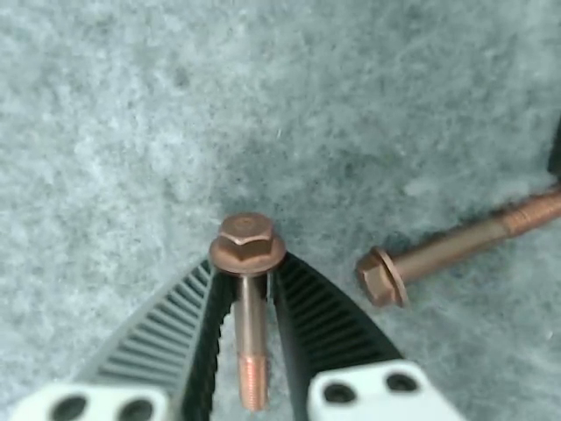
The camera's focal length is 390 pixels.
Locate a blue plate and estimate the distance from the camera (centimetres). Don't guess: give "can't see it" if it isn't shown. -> can't see it
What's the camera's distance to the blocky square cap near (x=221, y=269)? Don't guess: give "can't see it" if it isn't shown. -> can't see it
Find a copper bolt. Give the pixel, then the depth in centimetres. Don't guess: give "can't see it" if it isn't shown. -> (x=250, y=325), 11.7 cm
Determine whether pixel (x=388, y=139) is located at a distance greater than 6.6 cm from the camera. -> yes
